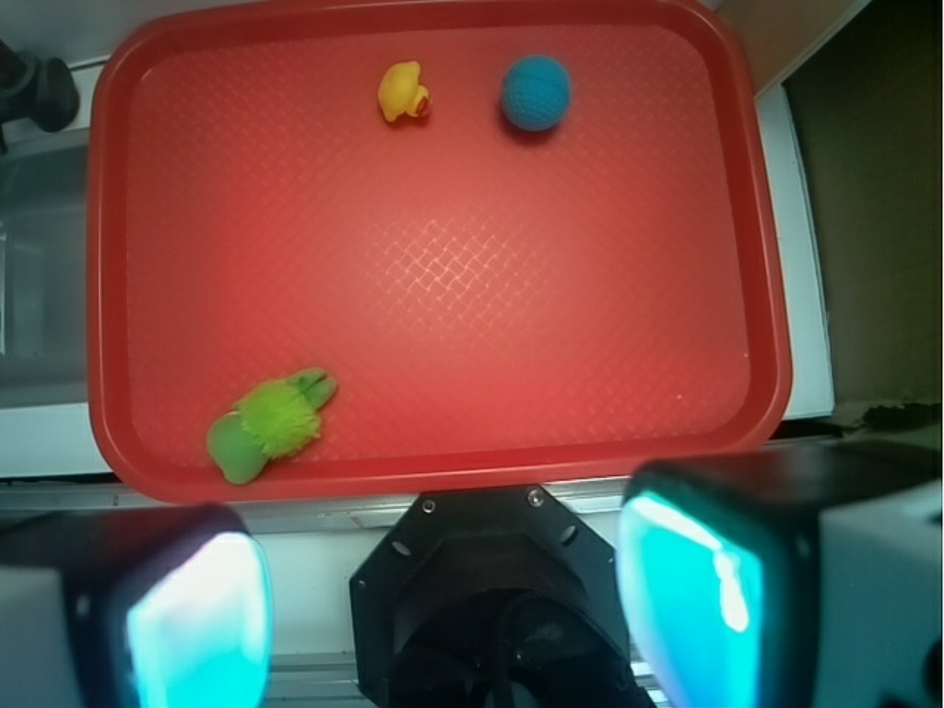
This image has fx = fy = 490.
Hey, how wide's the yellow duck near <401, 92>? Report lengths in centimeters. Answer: Best guess: 2.8 centimeters.
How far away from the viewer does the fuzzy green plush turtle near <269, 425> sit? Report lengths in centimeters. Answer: The fuzzy green plush turtle near <269, 425> sits about 25.6 centimeters away.
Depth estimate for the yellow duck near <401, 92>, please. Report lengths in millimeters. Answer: It's roughly 278 millimeters from the lens.
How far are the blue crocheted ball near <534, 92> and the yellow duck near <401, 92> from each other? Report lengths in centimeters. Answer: Approximately 7.6 centimeters.
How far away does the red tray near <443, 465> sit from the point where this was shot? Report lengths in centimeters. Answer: Looks like 26.8 centimeters.
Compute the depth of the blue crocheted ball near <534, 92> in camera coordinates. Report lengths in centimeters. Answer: Approximately 26.6 centimeters.
